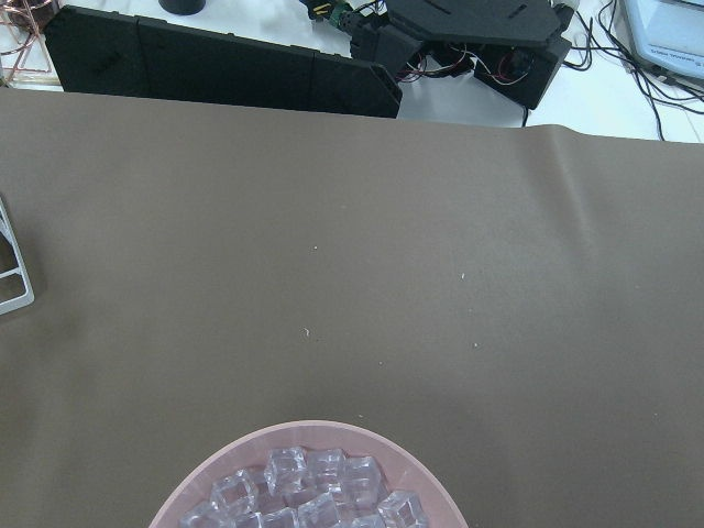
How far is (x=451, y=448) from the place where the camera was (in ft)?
1.375

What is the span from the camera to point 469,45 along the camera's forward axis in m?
0.732

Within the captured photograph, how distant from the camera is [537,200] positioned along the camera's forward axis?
1.851 ft

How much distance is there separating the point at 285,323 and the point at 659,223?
0.440 meters

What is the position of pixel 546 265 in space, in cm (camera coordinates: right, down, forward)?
(19.8, -0.1, 52.4)

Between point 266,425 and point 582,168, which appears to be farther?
point 582,168

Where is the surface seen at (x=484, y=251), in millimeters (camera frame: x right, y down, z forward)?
(134, -16, 519)

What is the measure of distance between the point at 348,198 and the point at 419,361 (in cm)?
18.1

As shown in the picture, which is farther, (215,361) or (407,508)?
(215,361)

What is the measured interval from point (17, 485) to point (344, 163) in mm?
395

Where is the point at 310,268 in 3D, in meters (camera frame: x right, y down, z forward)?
(-0.039, 0.002, 0.476)

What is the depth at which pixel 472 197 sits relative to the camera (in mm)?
551

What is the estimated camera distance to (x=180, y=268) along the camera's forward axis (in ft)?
1.490

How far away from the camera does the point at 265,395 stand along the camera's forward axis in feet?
1.358

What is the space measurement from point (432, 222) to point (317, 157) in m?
0.140

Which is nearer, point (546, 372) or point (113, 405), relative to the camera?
point (113, 405)

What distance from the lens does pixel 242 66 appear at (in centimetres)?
56.1

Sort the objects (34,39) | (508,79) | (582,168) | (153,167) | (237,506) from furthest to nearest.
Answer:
(508,79)
(34,39)
(582,168)
(153,167)
(237,506)

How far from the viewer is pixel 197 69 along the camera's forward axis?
56.7 cm

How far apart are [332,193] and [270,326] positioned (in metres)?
0.158

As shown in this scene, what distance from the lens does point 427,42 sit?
0.647m

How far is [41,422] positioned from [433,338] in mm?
320

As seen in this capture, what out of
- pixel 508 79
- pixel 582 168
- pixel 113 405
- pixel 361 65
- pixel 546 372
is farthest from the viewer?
pixel 508 79
